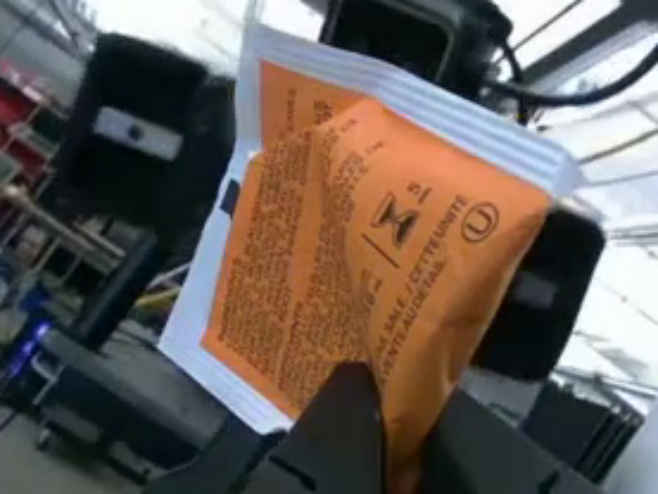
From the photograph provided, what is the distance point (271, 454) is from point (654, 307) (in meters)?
4.478

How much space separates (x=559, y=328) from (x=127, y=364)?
0.812 meters

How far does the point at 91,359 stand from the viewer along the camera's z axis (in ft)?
3.003

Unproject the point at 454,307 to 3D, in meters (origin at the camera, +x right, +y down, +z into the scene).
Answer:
(0.015, 0.007, 0.089)

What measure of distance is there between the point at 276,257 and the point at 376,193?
0.027 meters

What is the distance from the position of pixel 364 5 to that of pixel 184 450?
728 mm

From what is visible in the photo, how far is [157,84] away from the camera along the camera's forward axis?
0.257m

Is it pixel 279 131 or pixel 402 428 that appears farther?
pixel 279 131

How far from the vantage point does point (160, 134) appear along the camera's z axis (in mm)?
258

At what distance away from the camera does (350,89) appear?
11.8 centimetres

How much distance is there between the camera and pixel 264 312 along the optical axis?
0.408 ft

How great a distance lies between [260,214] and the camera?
0.126 metres

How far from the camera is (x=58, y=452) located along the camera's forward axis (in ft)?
11.732

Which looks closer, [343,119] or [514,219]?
[514,219]

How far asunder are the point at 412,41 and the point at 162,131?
0.091 m

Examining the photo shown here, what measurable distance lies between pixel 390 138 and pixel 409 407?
0.120 feet

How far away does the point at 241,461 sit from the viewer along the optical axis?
574 mm

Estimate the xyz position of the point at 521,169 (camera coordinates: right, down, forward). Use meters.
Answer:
(0.024, -0.009, 0.095)

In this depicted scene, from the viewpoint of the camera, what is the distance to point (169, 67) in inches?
10.09

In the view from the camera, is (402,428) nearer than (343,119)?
Yes

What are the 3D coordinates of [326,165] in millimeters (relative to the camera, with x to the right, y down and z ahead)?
(0, -12, 111)
